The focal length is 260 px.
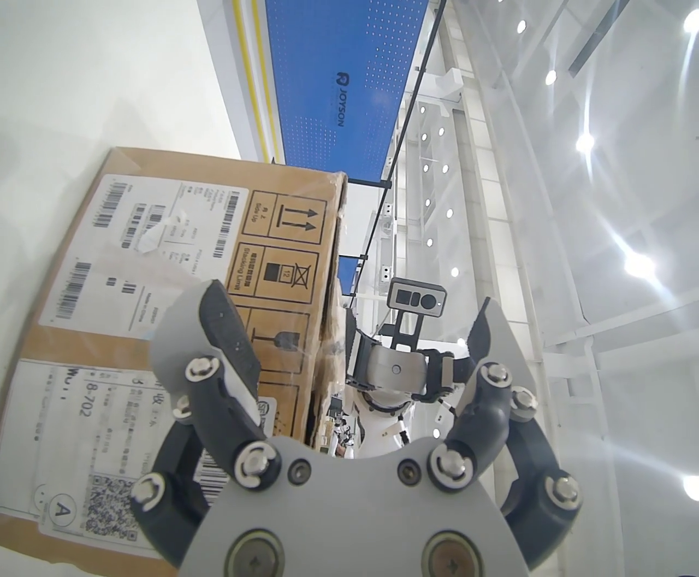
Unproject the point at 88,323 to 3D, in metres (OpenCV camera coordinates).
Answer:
(-0.131, 0.017, 0.120)

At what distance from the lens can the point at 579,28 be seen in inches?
160.79

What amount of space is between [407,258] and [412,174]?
2.523 m

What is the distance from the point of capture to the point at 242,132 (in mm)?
1722

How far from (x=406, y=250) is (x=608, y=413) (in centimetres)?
526.0

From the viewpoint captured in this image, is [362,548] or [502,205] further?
[502,205]

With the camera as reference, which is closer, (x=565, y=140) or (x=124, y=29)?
(x=124, y=29)

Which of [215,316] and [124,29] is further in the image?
[124,29]

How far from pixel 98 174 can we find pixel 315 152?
7.732 feet

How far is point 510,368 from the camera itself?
0.285ft

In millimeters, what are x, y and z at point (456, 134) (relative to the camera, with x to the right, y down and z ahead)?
(2700, -4169, 6906)

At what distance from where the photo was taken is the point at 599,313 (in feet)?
13.154

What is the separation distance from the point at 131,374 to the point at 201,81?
0.296 m

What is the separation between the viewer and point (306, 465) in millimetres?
63

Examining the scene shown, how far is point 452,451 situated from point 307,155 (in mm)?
2547

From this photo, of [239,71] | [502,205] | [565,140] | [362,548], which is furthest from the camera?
[502,205]

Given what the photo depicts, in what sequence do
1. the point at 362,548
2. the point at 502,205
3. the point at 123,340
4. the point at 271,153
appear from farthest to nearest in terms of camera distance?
the point at 502,205 > the point at 271,153 > the point at 123,340 > the point at 362,548

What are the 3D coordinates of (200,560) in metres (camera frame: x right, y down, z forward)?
(-0.030, 0.051, 0.045)

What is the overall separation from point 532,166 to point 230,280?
22.735 feet

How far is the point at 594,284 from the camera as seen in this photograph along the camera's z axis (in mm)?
4116

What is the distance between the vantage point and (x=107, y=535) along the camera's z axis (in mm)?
94

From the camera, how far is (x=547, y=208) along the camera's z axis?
4.976 metres

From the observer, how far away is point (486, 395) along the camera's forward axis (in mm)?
76
